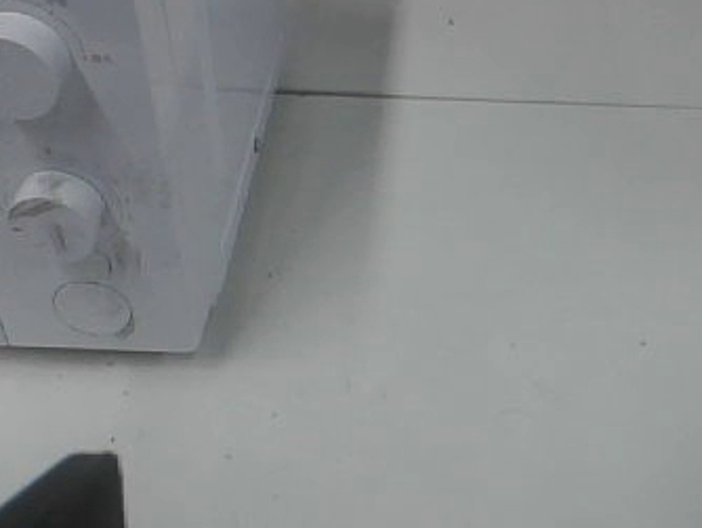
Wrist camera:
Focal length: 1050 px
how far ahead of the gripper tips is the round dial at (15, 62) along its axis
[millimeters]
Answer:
278
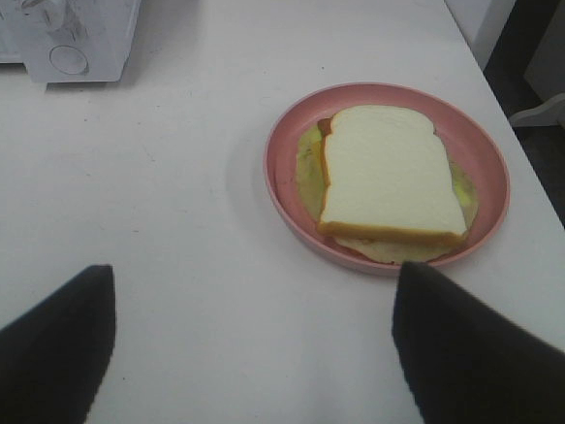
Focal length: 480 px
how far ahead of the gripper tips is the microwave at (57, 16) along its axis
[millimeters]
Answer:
359
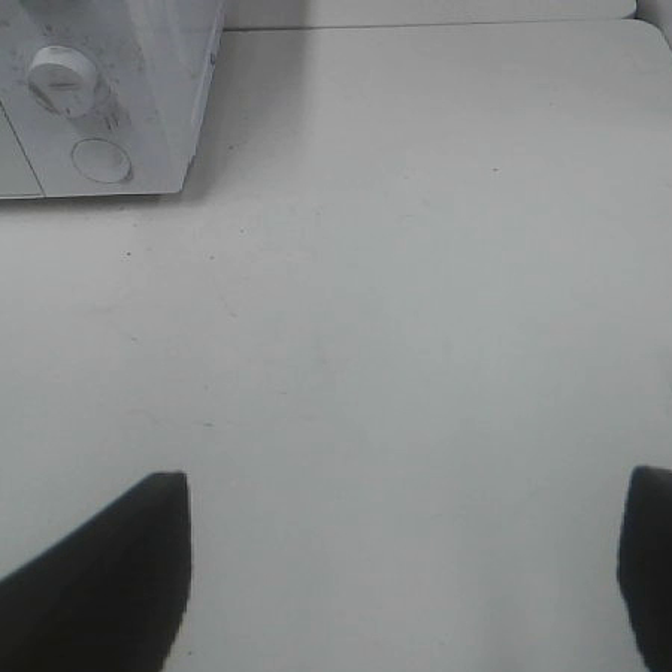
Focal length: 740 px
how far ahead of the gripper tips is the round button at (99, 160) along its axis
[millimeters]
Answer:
403
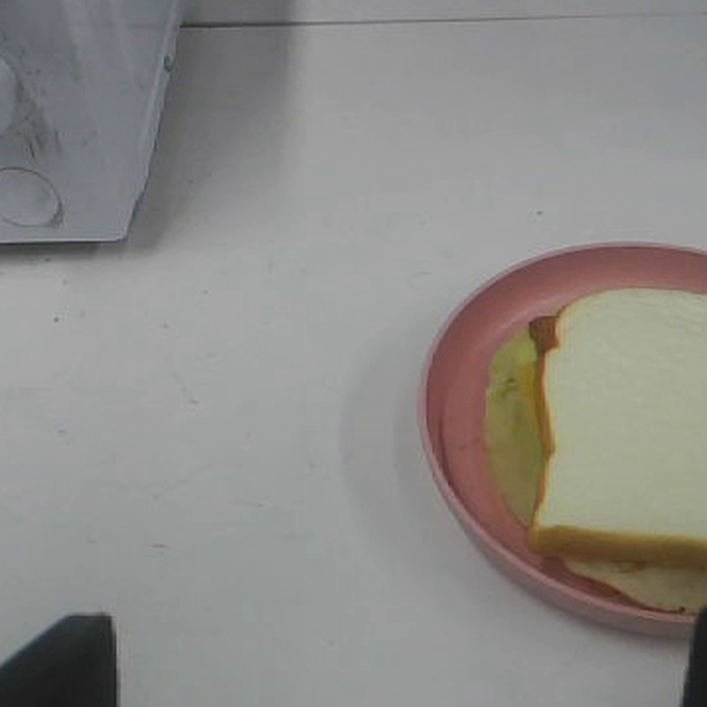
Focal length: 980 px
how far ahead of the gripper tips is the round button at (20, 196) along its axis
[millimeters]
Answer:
403
